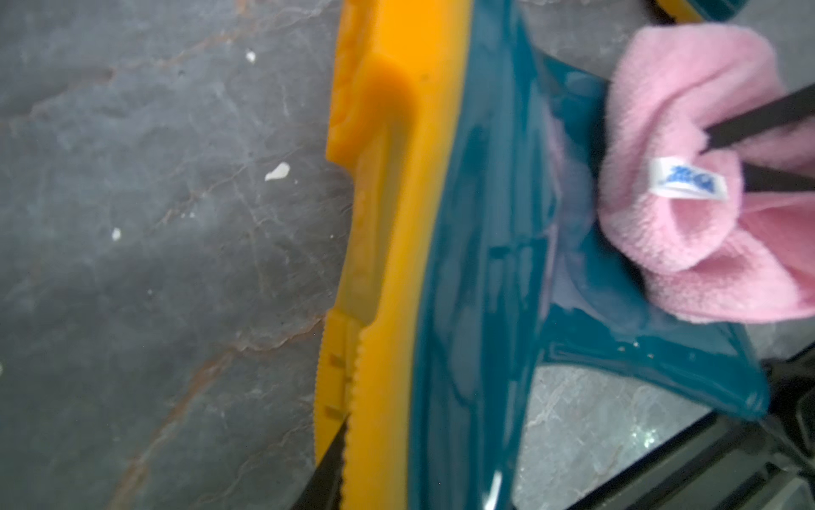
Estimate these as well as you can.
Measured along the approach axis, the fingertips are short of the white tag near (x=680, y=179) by 2.4 in.
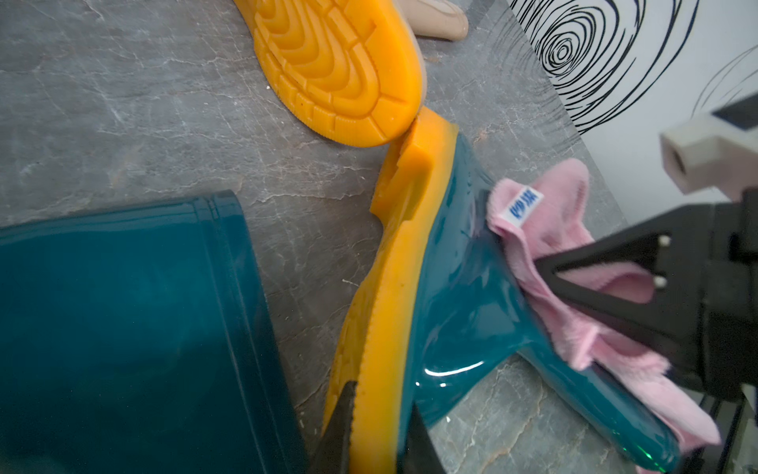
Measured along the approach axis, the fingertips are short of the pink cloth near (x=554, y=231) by 3.7 in.
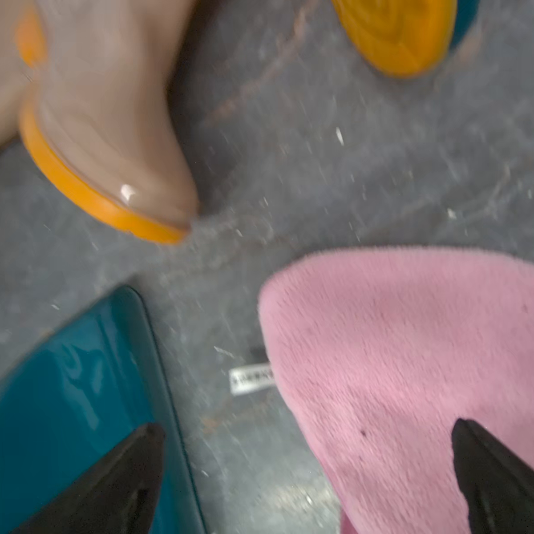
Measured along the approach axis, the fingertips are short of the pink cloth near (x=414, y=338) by 2.5 in.
